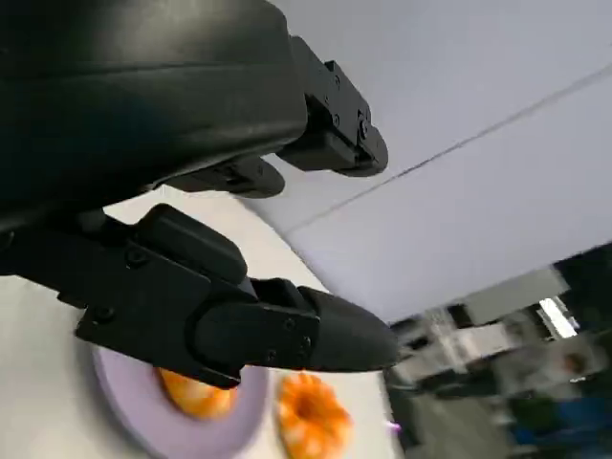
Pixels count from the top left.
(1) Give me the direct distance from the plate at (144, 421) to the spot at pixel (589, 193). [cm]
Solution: 71.5
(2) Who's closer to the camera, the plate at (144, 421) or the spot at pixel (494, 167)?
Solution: plate at (144, 421)
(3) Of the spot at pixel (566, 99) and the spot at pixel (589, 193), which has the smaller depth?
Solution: spot at pixel (566, 99)
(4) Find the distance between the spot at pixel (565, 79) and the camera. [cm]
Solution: 52.1
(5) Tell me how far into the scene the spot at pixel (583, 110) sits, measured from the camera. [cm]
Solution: 54.5
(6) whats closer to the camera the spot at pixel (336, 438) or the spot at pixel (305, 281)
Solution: spot at pixel (336, 438)
